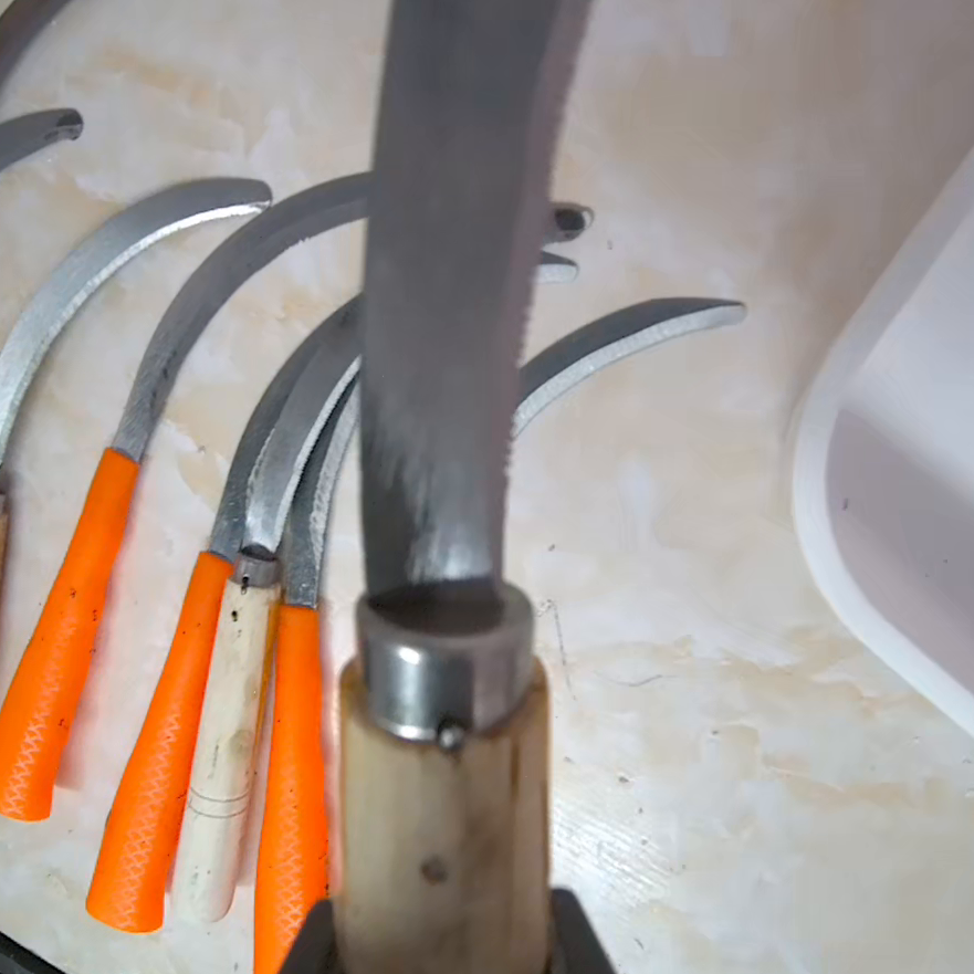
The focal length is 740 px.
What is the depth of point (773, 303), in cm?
24.4
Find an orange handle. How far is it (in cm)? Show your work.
Pixel: (124, 903)
Endpoints: (121, 929), (190, 579)
Size in the image = sqrt((190 - 121)**2 + (929 - 579)**2) = 357 px
Physical size ~ 13.3 cm
Distance from the camera = focal length * physical size / size in the image = 740 * 13.3 / 357 = 27.6 cm
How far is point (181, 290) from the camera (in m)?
0.28
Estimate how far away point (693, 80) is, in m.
0.24
